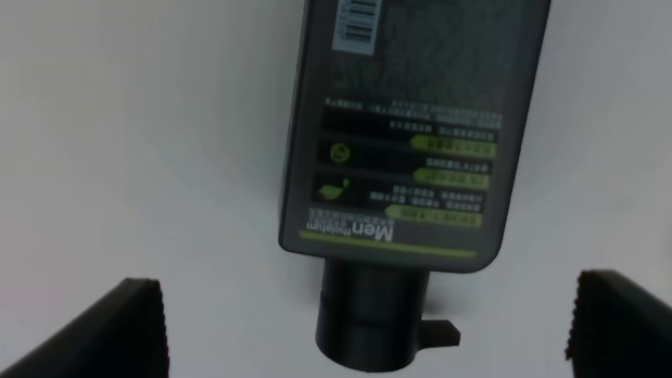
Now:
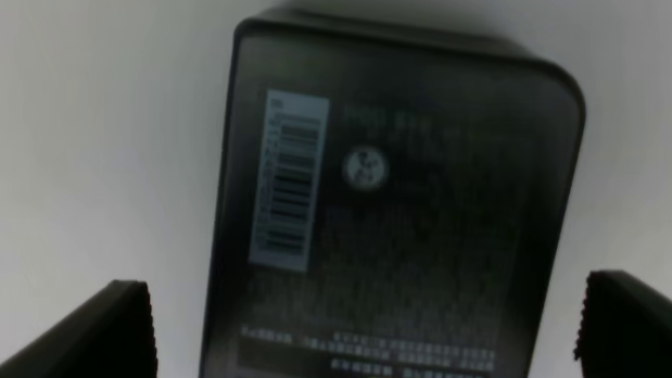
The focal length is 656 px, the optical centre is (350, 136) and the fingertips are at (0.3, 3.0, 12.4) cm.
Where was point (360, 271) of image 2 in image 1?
[411, 54]
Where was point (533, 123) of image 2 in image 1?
out of view
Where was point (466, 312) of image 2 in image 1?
[482, 84]
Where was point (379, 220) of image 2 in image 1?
[425, 16]
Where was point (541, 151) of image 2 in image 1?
out of view
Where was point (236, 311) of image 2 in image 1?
[321, 86]
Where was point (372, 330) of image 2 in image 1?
[419, 98]
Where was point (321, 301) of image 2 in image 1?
[383, 77]
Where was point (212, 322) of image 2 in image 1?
[301, 97]
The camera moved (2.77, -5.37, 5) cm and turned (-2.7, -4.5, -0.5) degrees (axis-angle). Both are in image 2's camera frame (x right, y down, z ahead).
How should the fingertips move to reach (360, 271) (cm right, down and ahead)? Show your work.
In image 1: (411, 54)
Lens distortion: small
Without the rotation = (411, 54) rotated by (2.7, 4.5, 0.5) degrees = (465, 22)
Parallax in y = 22 - 271 = -249 px
Pixels from centre = 22 - 136 = -114 px
Depth = (focal length × move down - pixels from centre × move ahead) / parallax = (656 × (-5.37) - (-114) × 5) / (-249) = (-3522.72 - (-570)) / (-249) = -2952.72 / (-249) = 11.9 cm
Right of the camera = (x - centre x) × depth / focal length = (360 - 350) × 11.9 / 656 = 0.2 cm
Down from the camera = (y - centre y) × depth / focal length = (271 - 136) × 11.9 / 656 = 2.4 cm
Offset = (right, down, depth) - fingertips = (0.2, 2.4, 11.9) - (0.3, 3.0, 12.4) = (-0.1, -0.6, -0.5) cm
Would closing now pinch that exact spot? yes
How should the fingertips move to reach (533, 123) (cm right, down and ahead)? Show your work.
In image 1: out of view, so can't triangulate
Depth ≈ 11.3 cm
Right of the camera = (x - centre x) × depth / focal length = (533 - 350) × 11.3 / 656 = 3.2 cm
Down from the camera = (y - centre y) × depth / focal length = (123 - 136) × 11.3 / 656 = -0.2 cm
Offset = (right, down, depth) - fingertips = (3.2, -0.2, 11.3) - (0.3, 3.0, 12.4) = (2.9, -3.2, -1.1) cm
Would closing now pinch that exact spot? no
